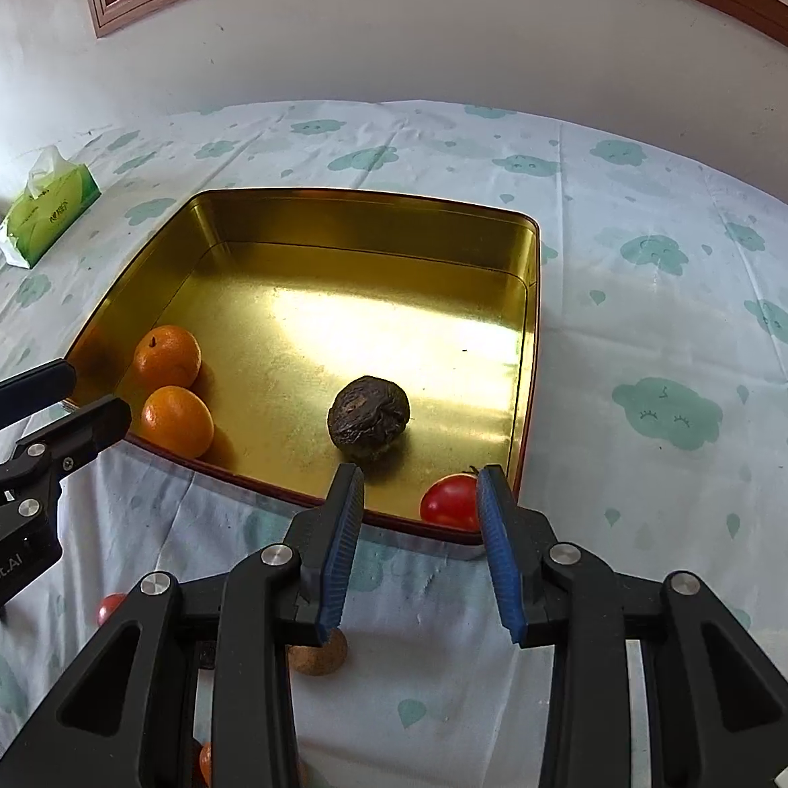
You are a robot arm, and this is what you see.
Question: From this view, does the dark wrinkled fruit at pixel <371, 410> appear wider than 7 cm? Answer in JSON.
Answer: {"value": false}

Question: So in this shot, is the orange at pixel <177, 422> right or left of the tomato at pixel <449, 504>? Answer in JSON.
Answer: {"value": "left"}

Question: To reach the dark wrinkled fruit at pixel <371, 410>, which way would the orange at pixel <177, 422> need to slide across the image, right or left? Answer in JSON.
Answer: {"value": "right"}

